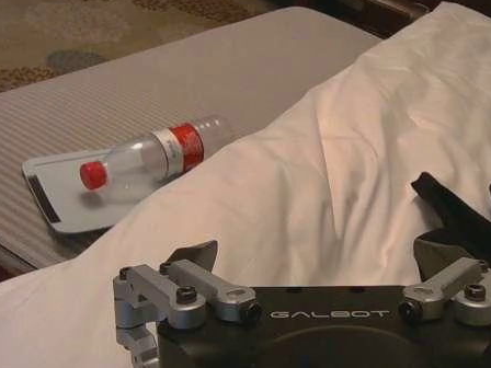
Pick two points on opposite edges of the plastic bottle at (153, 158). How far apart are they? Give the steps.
Real size ≈ 20.3 cm
Opposite edges: (95, 190), (226, 120)
Size in the image = sqrt((226 - 95)^2 + (190 - 120)^2) = 149 px
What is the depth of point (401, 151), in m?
0.48
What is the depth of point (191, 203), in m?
0.29
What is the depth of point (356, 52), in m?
1.31
